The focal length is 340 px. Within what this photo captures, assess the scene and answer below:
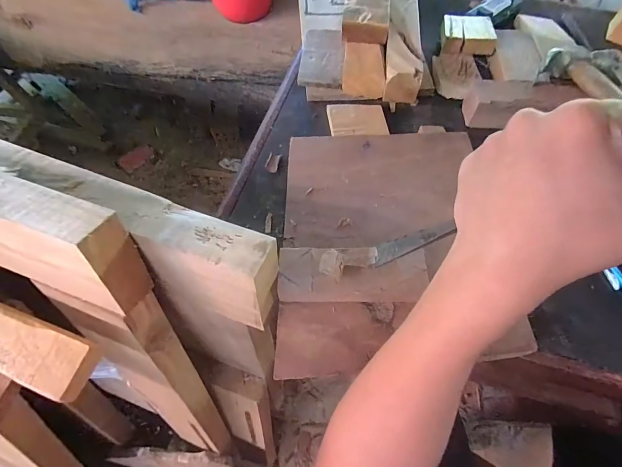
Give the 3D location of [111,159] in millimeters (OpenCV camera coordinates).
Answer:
(-721, -268, 1266)

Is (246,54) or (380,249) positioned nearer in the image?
(380,249)

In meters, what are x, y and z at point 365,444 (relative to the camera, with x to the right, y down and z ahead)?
(0.036, 0.135, 0.221)

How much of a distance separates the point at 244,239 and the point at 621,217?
0.219 metres

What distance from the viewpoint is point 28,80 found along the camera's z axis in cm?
144.4

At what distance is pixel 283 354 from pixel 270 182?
19.6 cm

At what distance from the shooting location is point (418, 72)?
15.72 inches

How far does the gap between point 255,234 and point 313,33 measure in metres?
0.369

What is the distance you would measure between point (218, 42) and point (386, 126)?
2.124 ft

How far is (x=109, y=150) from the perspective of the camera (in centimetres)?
128.0

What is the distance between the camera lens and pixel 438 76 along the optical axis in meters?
0.453

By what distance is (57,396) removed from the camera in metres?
0.264

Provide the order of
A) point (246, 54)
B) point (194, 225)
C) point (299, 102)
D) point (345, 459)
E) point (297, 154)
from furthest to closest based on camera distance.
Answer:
point (246, 54) > point (299, 102) > point (297, 154) > point (194, 225) > point (345, 459)

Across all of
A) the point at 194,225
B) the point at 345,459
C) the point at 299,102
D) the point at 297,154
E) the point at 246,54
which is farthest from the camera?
the point at 246,54

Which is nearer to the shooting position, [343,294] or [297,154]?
[343,294]

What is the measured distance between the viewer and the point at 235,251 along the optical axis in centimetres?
25.1

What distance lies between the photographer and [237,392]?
517mm

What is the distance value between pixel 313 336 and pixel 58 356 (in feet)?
0.651

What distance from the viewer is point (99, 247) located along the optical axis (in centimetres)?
23.7

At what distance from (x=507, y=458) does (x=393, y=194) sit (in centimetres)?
87.7

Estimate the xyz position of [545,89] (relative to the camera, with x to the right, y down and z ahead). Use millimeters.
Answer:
(298, -183, 414)

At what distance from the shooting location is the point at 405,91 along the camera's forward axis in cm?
42.0

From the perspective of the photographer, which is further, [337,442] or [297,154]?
[297,154]
